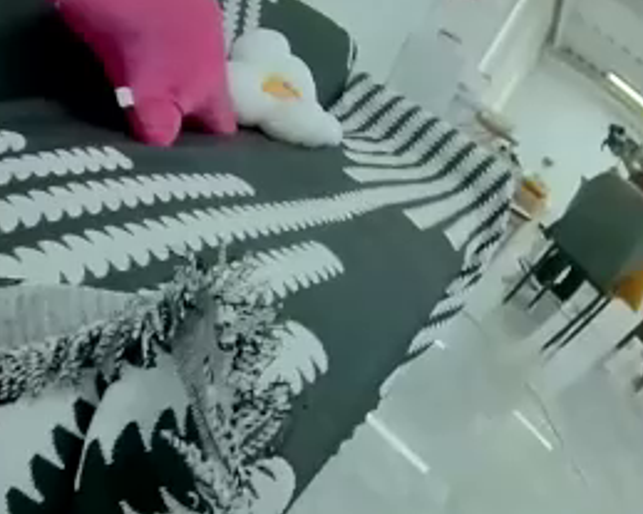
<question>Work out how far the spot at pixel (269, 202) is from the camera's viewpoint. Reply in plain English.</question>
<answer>Somewhere near 16.9 inches.</answer>
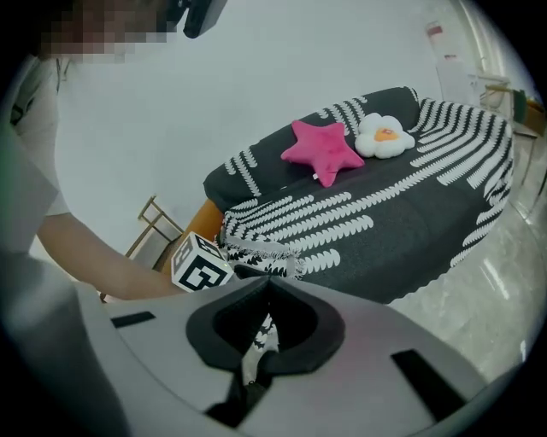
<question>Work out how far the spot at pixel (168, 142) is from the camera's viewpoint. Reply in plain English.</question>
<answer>Somewhere near 24.5 inches.</answer>
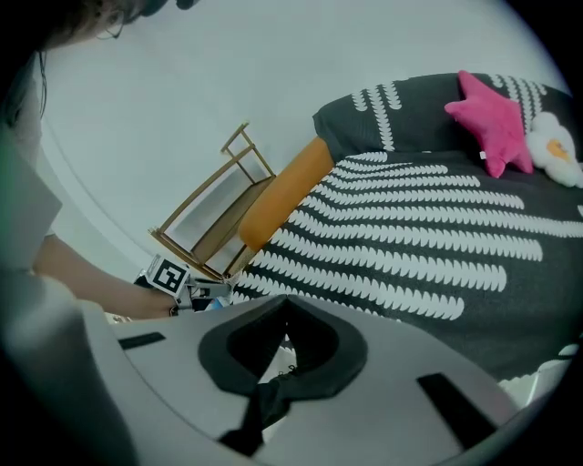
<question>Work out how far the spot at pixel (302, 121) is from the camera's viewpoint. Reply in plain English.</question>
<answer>Somewhere near 24.4 inches.</answer>
